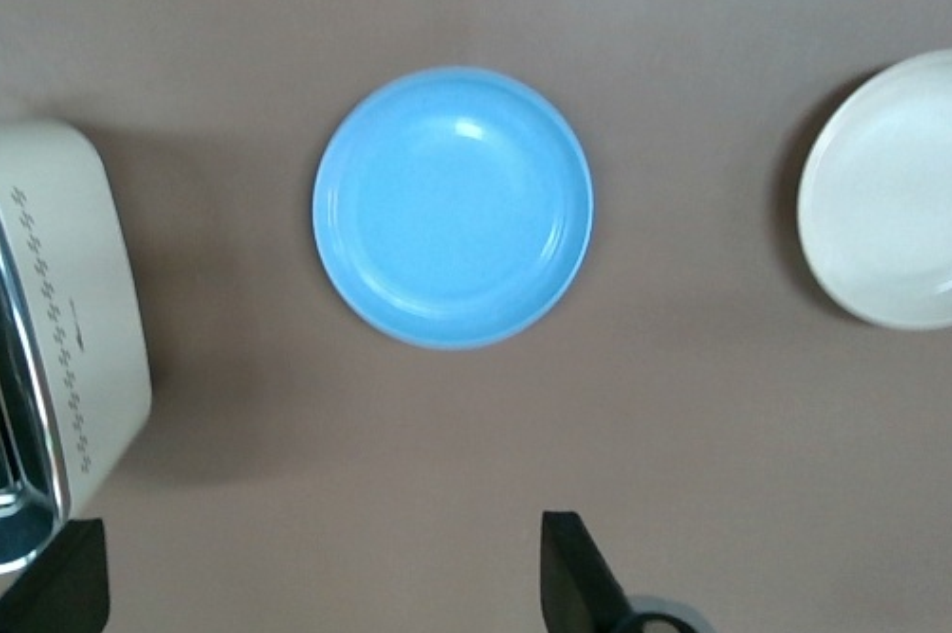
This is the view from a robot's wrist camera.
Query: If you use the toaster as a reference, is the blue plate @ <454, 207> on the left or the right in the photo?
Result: Right.
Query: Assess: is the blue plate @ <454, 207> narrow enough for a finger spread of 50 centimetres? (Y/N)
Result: Y.
